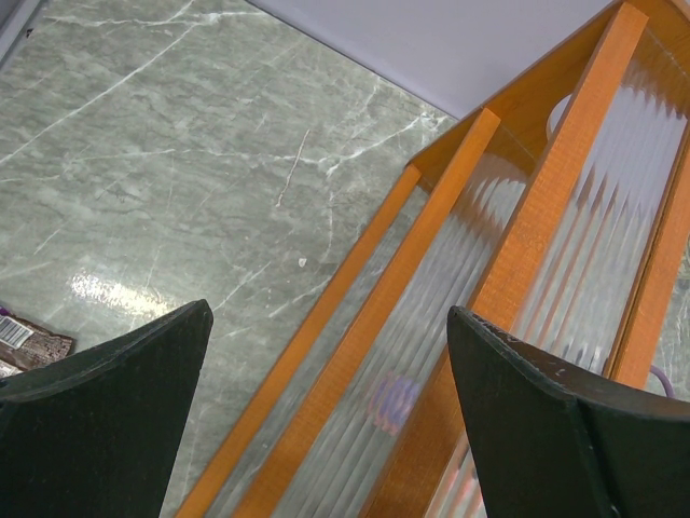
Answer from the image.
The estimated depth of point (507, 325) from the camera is 18.2 centimetres.
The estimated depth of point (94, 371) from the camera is 8.4 centimetres.
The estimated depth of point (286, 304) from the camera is 44.7 centimetres.
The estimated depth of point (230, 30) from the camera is 48.1 centimetres.
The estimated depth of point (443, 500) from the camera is 16.2 centimetres.
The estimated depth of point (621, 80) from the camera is 24.7 centimetres.
